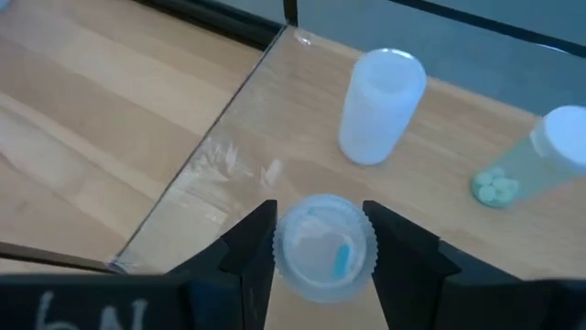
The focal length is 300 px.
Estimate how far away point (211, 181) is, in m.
0.177
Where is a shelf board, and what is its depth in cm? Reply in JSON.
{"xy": [439, 192], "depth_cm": 16.6}
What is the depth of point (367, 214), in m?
0.100
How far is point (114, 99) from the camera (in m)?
0.261
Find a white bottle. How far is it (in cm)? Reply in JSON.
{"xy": [380, 104], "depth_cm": 13.0}
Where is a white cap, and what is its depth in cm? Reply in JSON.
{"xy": [567, 134], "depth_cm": 11.2}
